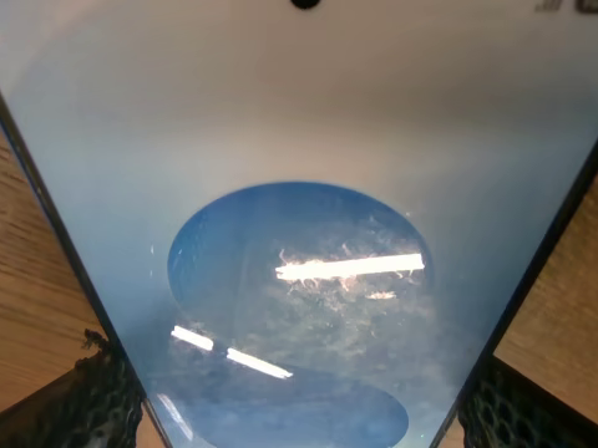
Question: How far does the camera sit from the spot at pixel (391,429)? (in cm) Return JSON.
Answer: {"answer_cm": 9}

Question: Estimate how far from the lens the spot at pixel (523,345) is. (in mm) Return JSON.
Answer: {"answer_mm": 96}

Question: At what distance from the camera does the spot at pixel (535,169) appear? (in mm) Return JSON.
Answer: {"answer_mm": 60}

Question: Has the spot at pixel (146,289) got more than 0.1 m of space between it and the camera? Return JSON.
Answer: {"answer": false}

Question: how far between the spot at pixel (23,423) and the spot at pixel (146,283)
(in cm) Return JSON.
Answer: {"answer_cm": 3}

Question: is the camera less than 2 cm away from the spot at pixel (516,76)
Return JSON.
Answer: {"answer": false}

